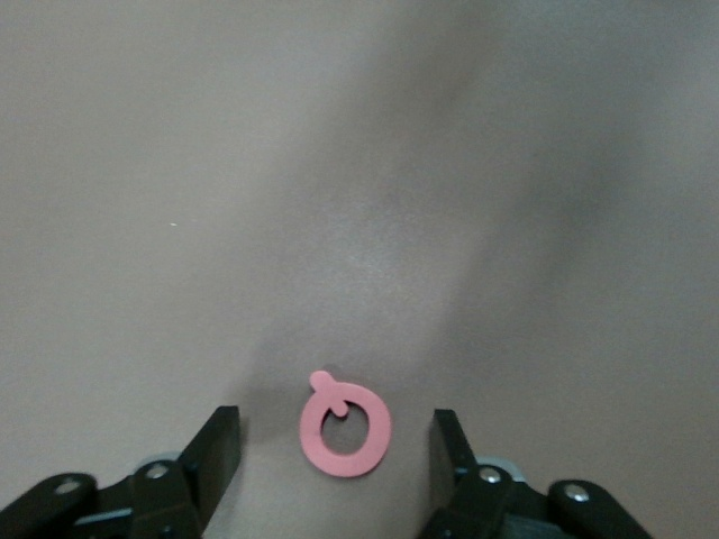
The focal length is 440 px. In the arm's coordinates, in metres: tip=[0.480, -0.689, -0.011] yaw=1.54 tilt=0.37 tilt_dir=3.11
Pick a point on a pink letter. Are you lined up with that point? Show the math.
Pink letter: at (345, 425)
Going straight down, the gripper lands at: (335, 438)
Error right in the image ≈ 0.004 m
Error up in the image ≈ 0.005 m
Image right, in the arm's axes = (cos(yaw), sin(yaw)) = (cos(1.54), sin(1.54)) = (0.031, 1.000)
Image up, in the arm's axes = (-sin(yaw), cos(yaw)) = (-1.000, 0.031)
Move = error right × image right + error up × image up = 0.004 × (0.031, 1.000) + 0.005 × (-1.000, 0.031) = (-0.005, 0.004) m
Goal = tip + move = (0.480, -0.689) + (-0.005, 0.004) = (0.475, -0.685) m
Distance to move = √((-0.005)² + 0.004²) = 0.006 m
Lined up (within 0.02 m)? 0.006 < 0.02, so yes
